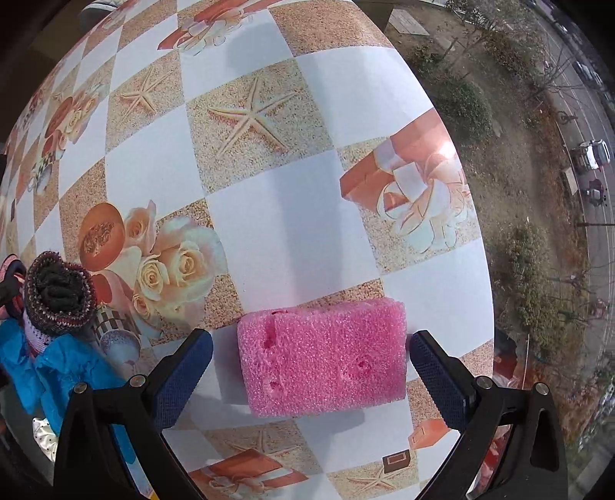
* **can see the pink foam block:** yes
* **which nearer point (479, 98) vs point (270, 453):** point (270, 453)
